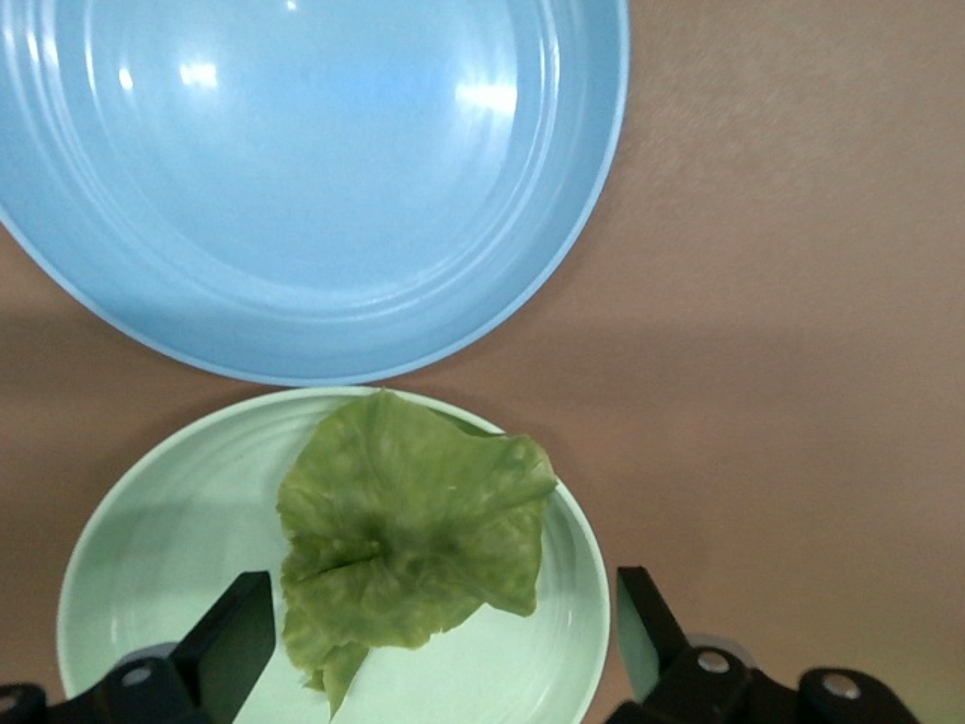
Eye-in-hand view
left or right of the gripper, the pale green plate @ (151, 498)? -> Left.
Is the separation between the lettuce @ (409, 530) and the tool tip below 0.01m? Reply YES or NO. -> NO.
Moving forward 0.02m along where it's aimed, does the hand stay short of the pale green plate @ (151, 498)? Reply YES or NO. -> YES.
